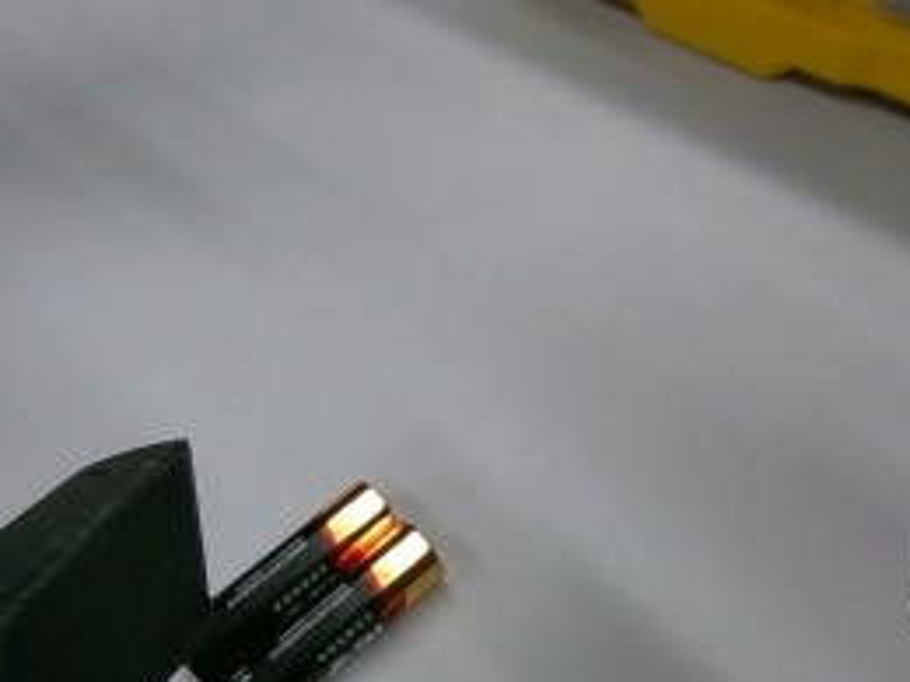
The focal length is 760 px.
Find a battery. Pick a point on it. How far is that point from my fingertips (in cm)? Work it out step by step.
Where the fingertips would meet: at (548, 463), depth ≈ 11.2 cm
Battery: at (344, 624), depth ≈ 14.8 cm
Forward = object depth - fingertip depth = 14.8 - 11.2 = 3.6 cm
Right of the fingertips ≈ -3.7 cm
Down from the fingertips ≈ 3.3 cm
Total distance = sqrt(forward^2 + right^2 + down^2) = sqrt(3.6^2 + (-3.7)^2 + 3.3^2) = 6.1 cm
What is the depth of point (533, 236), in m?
0.218
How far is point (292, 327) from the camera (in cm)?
20.5
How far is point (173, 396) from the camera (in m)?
0.194
